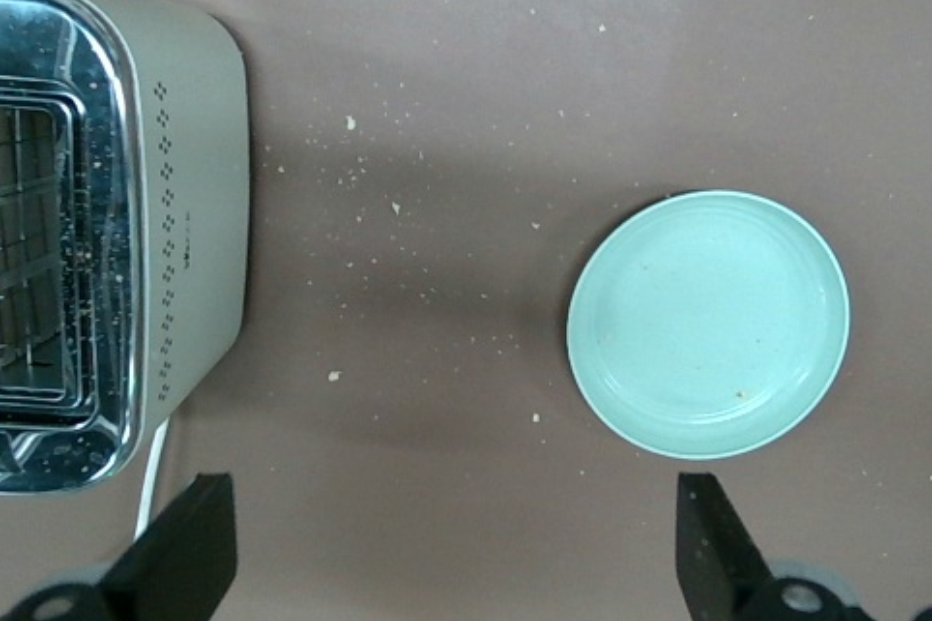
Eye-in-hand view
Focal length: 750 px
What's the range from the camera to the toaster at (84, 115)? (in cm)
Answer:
32.6 centimetres
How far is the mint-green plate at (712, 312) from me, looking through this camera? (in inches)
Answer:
21.2 inches
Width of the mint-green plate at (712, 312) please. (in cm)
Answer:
19.9 centimetres
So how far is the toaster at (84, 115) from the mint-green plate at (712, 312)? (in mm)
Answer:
412 millimetres
